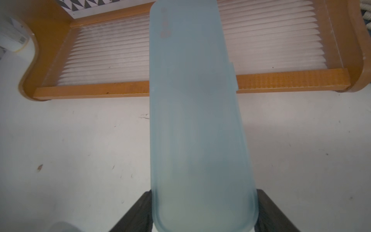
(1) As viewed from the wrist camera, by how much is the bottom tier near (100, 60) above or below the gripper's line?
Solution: Up by 73 millimeters.
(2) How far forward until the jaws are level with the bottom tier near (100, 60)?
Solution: 196 millimeters.
